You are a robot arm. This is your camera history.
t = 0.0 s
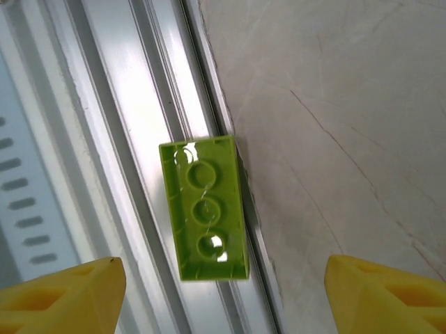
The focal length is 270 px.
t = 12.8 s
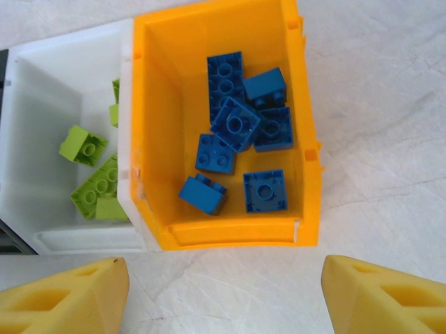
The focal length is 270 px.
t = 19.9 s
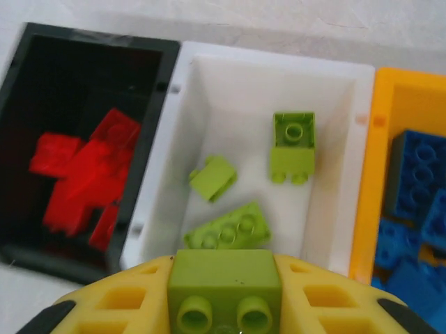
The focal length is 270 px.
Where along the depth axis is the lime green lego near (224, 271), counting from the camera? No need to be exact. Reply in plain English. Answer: Depth: 75 millimetres.
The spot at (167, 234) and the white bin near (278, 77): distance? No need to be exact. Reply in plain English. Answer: Around 131 millimetres.
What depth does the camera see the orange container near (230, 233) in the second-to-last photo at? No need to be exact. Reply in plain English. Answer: Estimated at 199 millimetres.
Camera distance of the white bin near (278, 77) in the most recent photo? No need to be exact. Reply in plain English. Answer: That's 177 millimetres.
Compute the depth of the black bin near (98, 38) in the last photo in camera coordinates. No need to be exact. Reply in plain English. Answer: That's 186 millimetres.
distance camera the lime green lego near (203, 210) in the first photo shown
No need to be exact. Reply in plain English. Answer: Depth: 122 millimetres.
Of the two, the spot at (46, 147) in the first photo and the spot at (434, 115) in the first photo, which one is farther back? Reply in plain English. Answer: The spot at (46, 147) in the first photo is farther.
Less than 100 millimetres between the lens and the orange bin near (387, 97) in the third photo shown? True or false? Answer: false
